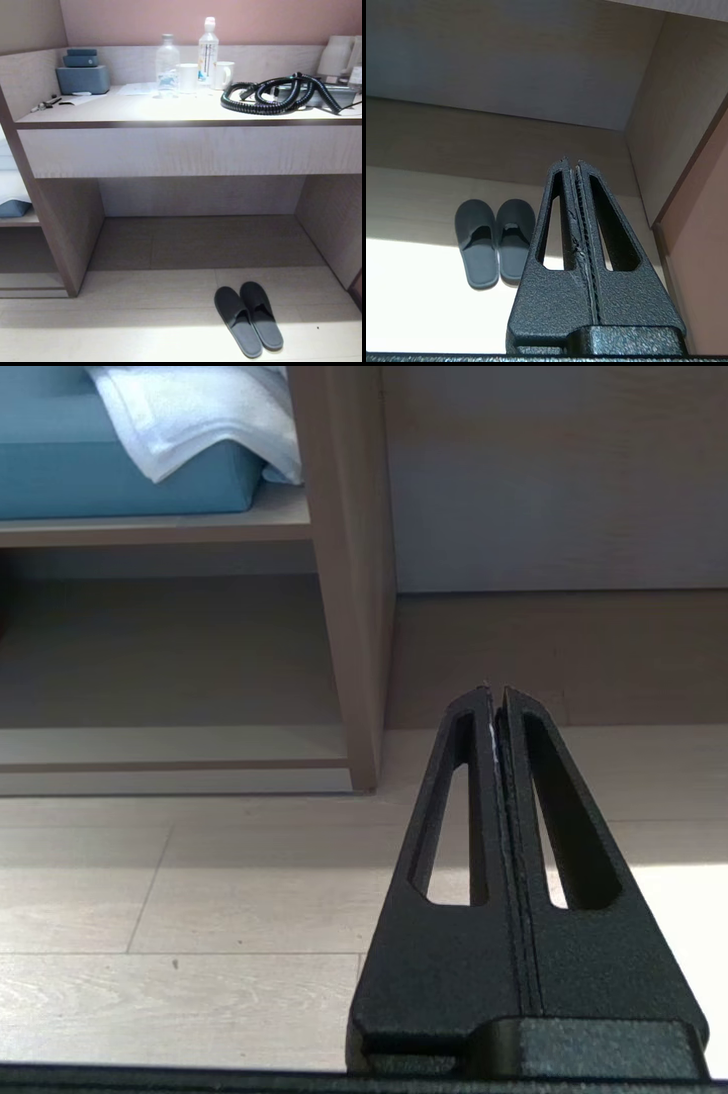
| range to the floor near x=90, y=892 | 35.7 inches. |
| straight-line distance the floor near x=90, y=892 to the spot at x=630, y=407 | 43.5 inches. |
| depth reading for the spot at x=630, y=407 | 41.2 inches. |
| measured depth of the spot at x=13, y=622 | 49.0 inches. |
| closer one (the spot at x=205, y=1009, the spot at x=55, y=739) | The spot at x=205, y=1009. |
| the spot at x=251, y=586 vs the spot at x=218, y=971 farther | The spot at x=251, y=586. |
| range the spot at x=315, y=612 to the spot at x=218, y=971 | 24.9 inches. |
